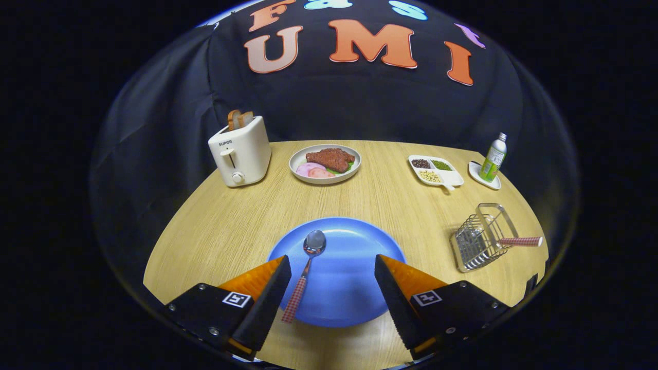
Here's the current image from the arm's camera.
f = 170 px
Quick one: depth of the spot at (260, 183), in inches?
I'd say 17.0 in.
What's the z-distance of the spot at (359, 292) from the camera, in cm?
Its depth is about 19.4 cm.
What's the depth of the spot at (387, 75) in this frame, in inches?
Somewhere near 19.4 in.
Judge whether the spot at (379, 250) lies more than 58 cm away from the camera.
No.
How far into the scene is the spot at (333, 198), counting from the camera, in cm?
Approximately 37.6 cm.
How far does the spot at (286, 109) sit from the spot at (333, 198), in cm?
Around 57.8 cm.
